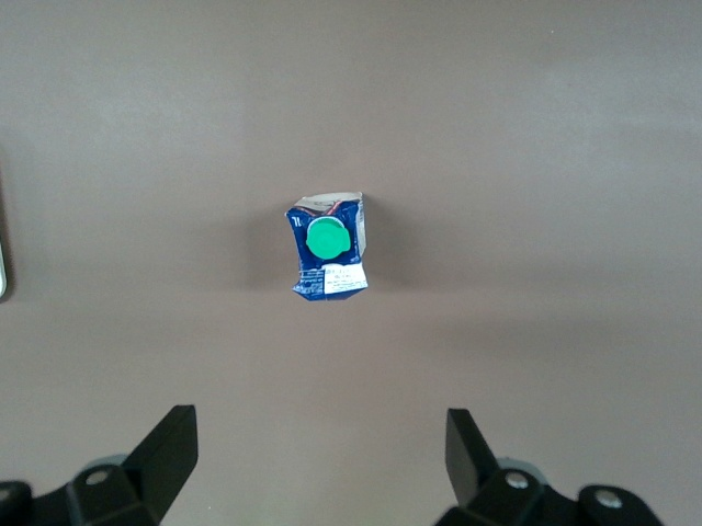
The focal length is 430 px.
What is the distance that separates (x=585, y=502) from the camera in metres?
0.10

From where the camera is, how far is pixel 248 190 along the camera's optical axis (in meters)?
0.52

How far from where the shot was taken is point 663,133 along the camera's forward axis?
0.51m

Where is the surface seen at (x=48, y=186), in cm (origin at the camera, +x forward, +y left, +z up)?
(52.5, 38.1, 9.7)

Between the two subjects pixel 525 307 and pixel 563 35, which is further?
pixel 525 307

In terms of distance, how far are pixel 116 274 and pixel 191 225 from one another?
0.12 m

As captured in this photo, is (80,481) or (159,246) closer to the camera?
(80,481)

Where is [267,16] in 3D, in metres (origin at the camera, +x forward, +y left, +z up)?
(0.481, 0.099, 0.283)

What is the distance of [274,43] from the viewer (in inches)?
19.17

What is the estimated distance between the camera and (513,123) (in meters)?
0.51

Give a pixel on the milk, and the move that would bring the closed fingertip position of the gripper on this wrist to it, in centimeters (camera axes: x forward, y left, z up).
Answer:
(328, 244), offset (17.0, 0.9, 7.5)

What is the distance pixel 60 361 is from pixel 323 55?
20.96 inches

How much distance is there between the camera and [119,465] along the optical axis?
0.11m

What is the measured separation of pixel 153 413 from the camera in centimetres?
59.4

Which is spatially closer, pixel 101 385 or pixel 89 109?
pixel 89 109

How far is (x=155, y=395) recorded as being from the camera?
58.8cm

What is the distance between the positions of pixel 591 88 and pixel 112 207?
23.65 inches

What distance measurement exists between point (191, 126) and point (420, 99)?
0.28 meters
